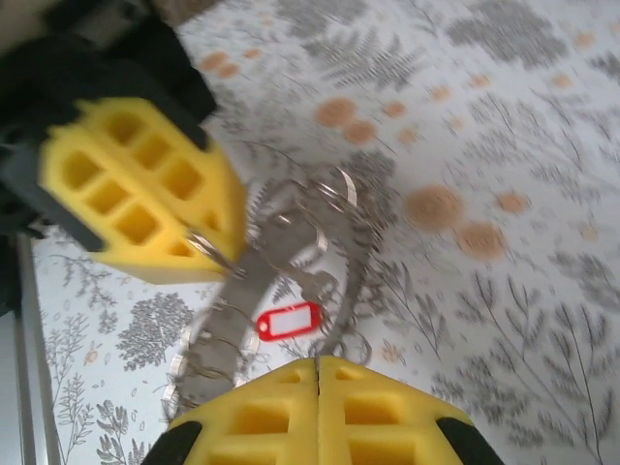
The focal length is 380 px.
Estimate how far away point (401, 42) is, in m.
0.40
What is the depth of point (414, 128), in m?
0.33
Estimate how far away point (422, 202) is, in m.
0.28
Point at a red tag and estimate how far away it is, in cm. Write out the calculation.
Pixel: (294, 320)
Edges: (256, 329), (320, 314)
Size in the image = √((320 - 256)² + (329 - 314)²) = 66 px
Real size ≈ 4.6 cm
Depth = focal length × real size / size in the image = 380 × 4.6 / 66 = 26.5 cm
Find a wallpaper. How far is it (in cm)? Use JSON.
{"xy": [475, 110], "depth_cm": 31.9}
